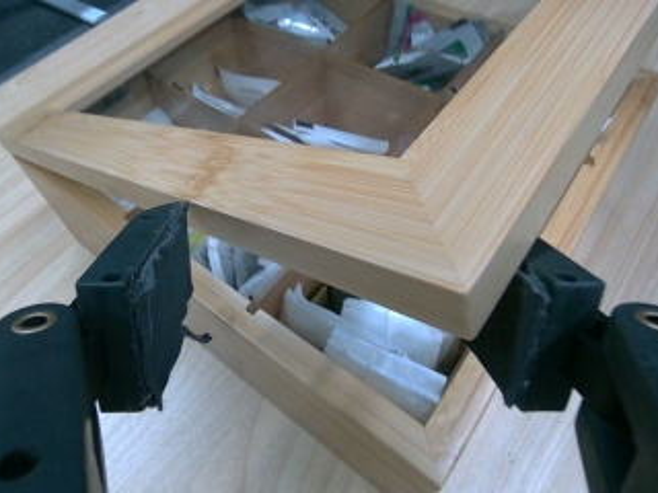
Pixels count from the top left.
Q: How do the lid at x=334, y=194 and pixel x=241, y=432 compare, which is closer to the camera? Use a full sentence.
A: Weighing the lid at x=334, y=194 against pixel x=241, y=432 for camera distance, the nearer is the lid at x=334, y=194.
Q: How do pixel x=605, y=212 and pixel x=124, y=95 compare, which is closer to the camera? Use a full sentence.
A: Weighing pixel x=605, y=212 against pixel x=124, y=95 for camera distance, the nearer is pixel x=124, y=95.
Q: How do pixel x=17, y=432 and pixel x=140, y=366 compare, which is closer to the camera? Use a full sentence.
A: Weighing pixel x=17, y=432 against pixel x=140, y=366 for camera distance, the nearer is pixel x=17, y=432.
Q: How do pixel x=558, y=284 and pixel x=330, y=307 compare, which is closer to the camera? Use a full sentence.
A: Weighing pixel x=558, y=284 against pixel x=330, y=307 for camera distance, the nearer is pixel x=558, y=284.
